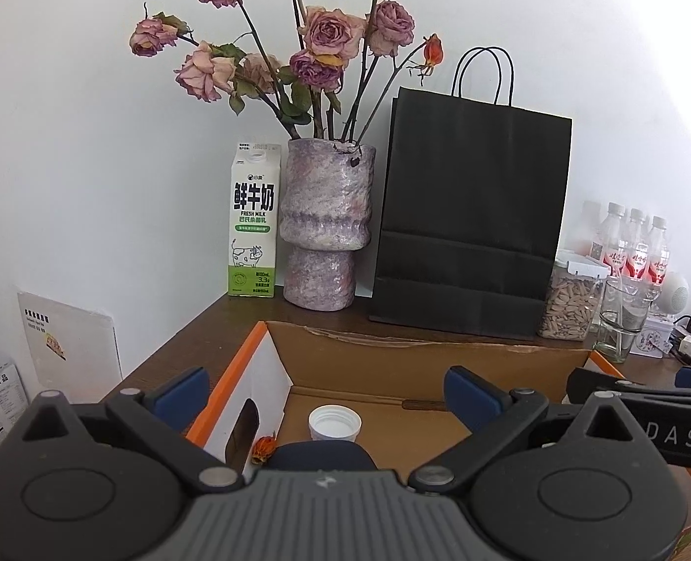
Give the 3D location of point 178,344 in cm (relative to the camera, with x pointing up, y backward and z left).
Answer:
(-7.5, -39.5, 19.4)

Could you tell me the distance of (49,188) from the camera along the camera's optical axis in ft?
2.181

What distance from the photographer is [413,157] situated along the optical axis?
46.9cm

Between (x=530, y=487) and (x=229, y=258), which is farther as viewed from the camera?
(x=229, y=258)

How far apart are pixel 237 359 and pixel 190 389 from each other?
0.135 m

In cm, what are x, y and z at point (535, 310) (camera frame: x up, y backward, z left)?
(-4.3, -49.0, -27.8)

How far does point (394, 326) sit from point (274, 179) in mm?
273

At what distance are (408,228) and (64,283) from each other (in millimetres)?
827

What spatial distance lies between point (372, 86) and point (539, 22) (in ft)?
1.114

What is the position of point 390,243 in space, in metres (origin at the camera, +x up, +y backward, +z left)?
(0.050, -0.497, -0.062)

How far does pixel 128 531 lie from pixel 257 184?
515 millimetres

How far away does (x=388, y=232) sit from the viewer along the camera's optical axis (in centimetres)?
49.4

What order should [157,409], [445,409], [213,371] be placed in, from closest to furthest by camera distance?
1. [157,409]
2. [445,409]
3. [213,371]

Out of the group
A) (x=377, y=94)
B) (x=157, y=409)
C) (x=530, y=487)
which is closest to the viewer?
(x=530, y=487)

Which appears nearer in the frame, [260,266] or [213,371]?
[213,371]

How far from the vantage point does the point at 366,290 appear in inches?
23.71

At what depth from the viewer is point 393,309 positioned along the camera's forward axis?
1.699ft

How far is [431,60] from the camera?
333 millimetres

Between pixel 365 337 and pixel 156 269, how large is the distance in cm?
54.5

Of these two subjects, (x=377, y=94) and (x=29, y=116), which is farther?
(x=29, y=116)

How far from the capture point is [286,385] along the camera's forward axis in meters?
0.319

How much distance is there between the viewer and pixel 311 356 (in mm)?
325

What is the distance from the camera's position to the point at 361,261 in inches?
22.33
